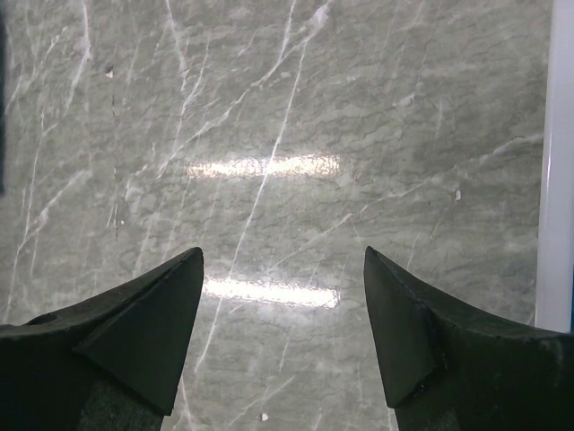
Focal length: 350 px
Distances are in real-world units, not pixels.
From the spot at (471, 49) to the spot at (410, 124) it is 6.7 centimeters.
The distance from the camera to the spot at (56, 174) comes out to 40.7 centimeters.
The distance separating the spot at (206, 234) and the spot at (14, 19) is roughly 36.4 centimeters.
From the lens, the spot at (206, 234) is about 34.2 centimeters away.
